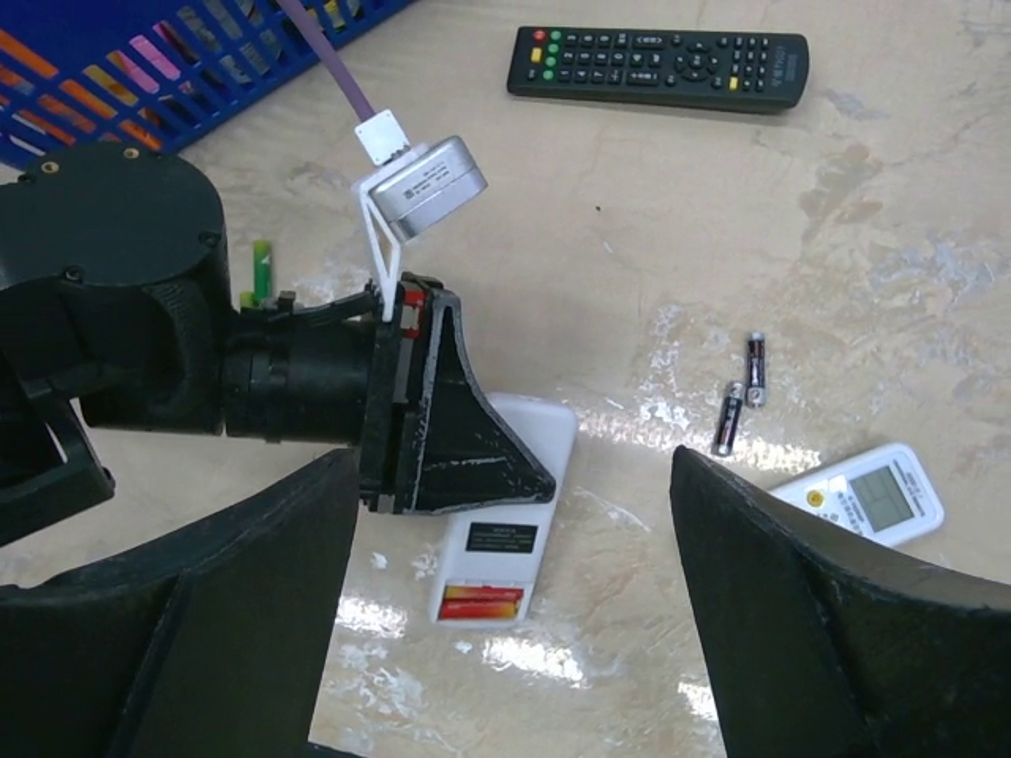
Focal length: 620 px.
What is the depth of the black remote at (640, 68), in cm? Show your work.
Actual size: about 18.3 cm
Endpoints: (513, 65), (806, 74)
Apparent size = sqrt((806 - 513)^2 + (74 - 65)^2) = 293 px
Distance = focal length * actual size / apparent size = 620 * 18.3 / 293 = 38.7 cm
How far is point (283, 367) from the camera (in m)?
0.247
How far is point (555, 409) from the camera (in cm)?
31.3
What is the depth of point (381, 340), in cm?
24.6
